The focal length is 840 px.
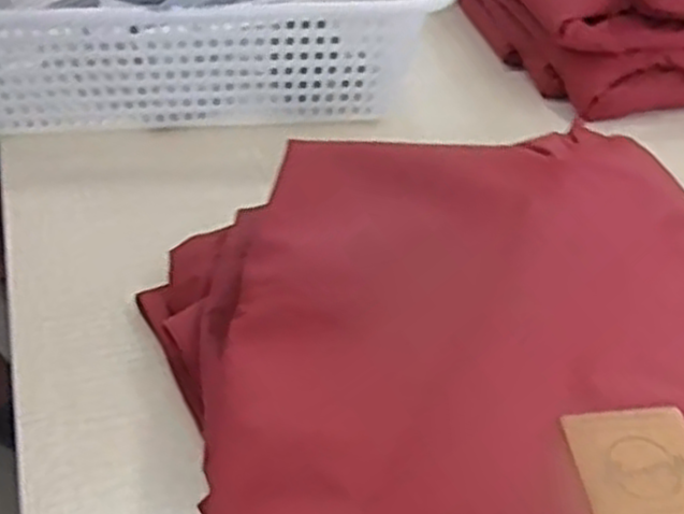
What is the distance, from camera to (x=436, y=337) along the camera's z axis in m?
0.41

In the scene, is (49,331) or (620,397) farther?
(49,331)

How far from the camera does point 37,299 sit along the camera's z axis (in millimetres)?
547

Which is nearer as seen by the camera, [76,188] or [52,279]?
[52,279]

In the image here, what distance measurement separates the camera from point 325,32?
2.082 ft

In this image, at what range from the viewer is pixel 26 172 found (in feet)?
2.11

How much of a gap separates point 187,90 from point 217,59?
0.04 meters

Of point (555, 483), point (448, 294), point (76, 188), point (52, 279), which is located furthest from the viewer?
point (76, 188)

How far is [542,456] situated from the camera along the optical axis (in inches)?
15.26

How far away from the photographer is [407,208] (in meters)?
0.47

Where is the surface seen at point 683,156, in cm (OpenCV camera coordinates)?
(29.7, -8.8, 73.8)

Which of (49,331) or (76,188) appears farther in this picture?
(76,188)

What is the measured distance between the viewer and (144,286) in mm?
546

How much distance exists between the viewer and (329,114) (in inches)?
27.75

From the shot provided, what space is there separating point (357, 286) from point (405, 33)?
297mm

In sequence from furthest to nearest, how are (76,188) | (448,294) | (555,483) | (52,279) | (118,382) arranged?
1. (76,188)
2. (52,279)
3. (118,382)
4. (448,294)
5. (555,483)

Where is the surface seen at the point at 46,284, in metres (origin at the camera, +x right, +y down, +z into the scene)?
(-0.197, 0.018, 0.560)

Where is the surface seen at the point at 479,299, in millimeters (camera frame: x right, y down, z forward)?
(69, 21, 425)

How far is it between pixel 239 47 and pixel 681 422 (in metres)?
0.41

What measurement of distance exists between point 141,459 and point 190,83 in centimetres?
31.3

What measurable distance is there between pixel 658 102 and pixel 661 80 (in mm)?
20

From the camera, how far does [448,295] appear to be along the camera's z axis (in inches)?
16.78

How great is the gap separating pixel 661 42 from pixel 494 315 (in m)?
0.43
